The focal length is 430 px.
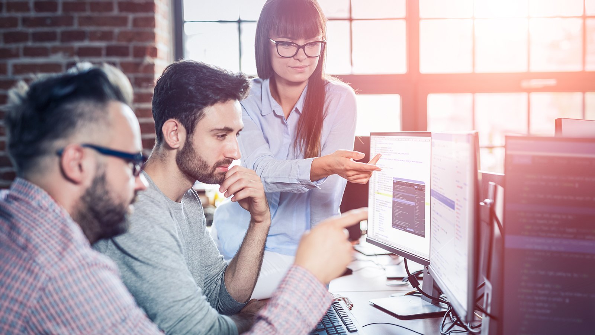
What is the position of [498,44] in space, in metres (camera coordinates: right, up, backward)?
(1.38, 0.84, -2.97)

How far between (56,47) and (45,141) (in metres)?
2.05

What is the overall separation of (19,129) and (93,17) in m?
1.96

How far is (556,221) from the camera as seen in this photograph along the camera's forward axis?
0.83m

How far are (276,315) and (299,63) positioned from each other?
3.66 ft

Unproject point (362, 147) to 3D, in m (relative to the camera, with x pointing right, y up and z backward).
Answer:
(0.32, 0.10, -2.13)

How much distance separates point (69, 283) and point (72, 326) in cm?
6

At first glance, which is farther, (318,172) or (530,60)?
(530,60)

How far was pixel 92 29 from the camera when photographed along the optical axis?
2.43m

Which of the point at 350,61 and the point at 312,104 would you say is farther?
the point at 350,61

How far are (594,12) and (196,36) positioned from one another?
2735 mm

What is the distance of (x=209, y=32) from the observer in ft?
9.59

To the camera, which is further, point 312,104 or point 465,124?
point 465,124

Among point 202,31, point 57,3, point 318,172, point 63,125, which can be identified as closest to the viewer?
point 63,125

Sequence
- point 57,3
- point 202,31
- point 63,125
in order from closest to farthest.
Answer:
point 63,125 → point 57,3 → point 202,31

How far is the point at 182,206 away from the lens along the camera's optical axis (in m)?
1.34

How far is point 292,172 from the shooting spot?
1.55 m

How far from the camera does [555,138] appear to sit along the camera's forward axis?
32.1 inches

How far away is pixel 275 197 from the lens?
180 centimetres

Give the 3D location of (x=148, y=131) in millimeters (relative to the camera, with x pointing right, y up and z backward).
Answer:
(-854, 206, -2490)

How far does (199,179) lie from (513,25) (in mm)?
2635

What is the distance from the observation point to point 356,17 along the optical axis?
296 cm

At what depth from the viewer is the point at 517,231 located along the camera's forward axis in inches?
33.1
